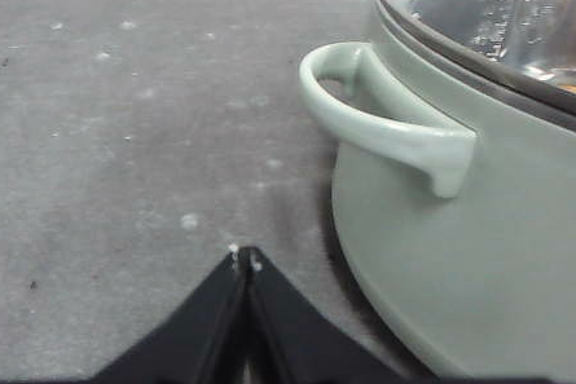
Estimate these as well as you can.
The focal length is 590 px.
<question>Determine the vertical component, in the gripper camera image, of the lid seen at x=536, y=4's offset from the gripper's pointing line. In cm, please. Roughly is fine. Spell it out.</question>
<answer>up by three centimetres</answer>
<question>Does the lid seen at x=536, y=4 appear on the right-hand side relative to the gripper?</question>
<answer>yep</answer>
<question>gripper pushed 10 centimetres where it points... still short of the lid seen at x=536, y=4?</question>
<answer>yep</answer>
